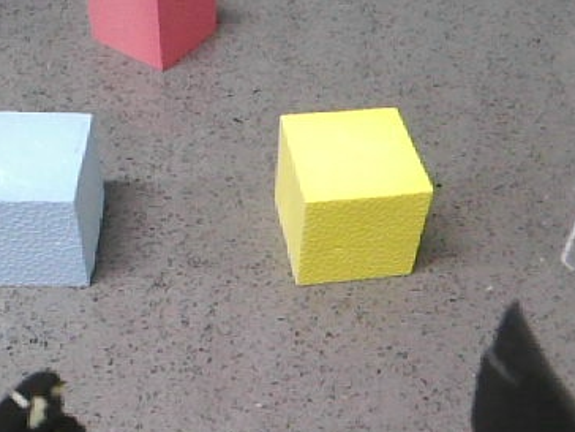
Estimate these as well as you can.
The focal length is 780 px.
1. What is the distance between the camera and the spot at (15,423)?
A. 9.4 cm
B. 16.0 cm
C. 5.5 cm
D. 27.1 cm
A. 9.4 cm
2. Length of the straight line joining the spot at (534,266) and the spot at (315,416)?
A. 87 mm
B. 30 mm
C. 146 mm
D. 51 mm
C. 146 mm
